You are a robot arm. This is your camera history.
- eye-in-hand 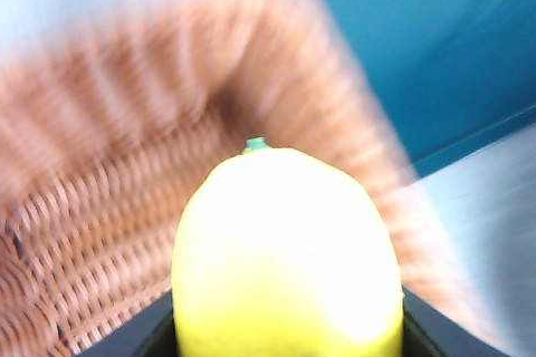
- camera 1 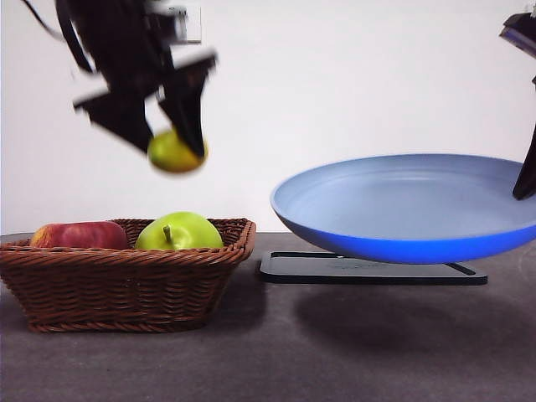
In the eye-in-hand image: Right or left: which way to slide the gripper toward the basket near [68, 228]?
left
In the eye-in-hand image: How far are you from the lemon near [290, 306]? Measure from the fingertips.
about 4.7 cm
